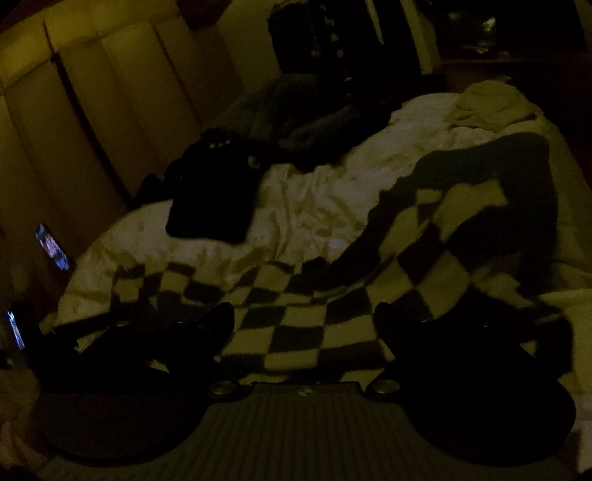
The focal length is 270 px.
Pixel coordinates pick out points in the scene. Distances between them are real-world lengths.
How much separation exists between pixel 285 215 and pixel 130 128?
4.847 feet

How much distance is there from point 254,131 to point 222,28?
104.17 inches

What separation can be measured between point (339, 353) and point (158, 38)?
88.00 inches

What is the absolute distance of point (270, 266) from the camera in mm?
460

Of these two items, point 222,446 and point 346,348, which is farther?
point 346,348

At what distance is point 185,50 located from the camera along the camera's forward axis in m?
1.600

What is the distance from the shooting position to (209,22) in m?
2.161

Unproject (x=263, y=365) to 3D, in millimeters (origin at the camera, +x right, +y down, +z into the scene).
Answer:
(-39, 117, 251)

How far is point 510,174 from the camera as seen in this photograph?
0.231 metres

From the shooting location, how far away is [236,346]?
0.287m

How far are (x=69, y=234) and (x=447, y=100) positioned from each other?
6.225 feet

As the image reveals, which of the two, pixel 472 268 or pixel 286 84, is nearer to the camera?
pixel 472 268

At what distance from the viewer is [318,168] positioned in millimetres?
699

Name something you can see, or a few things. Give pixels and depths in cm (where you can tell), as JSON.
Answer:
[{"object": "black garment", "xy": [211, 200], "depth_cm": 57.8}, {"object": "dark pillow", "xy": [281, 107], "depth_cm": 77.5}, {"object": "padded headboard", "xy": [93, 93], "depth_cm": 113.9}, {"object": "large black-and-pale checkered cloth", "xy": [296, 318], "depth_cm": 31.9}, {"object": "lit phone screen", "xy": [52, 248]}, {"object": "pale green cloth", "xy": [488, 104], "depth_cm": 59.4}]

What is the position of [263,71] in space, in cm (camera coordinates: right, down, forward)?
(-39.3, -170.2, 235.7)

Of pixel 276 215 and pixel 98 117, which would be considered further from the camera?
pixel 98 117

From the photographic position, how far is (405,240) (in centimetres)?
28.2

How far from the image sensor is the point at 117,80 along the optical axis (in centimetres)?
125.1
